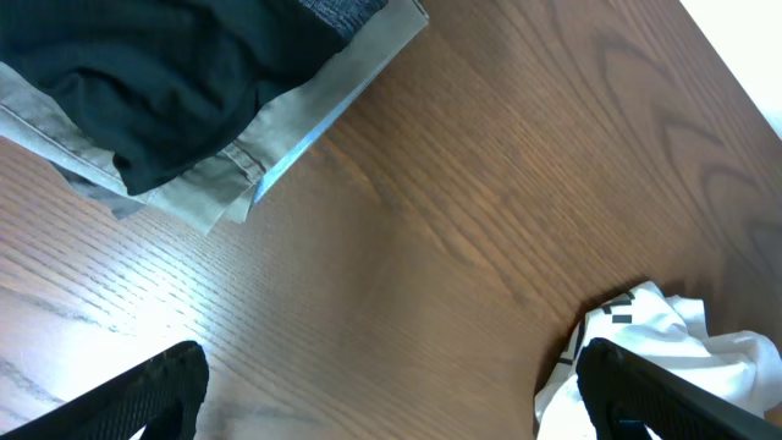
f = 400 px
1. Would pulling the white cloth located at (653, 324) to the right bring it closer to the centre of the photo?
No
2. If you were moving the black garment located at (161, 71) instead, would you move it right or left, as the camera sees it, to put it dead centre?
Right
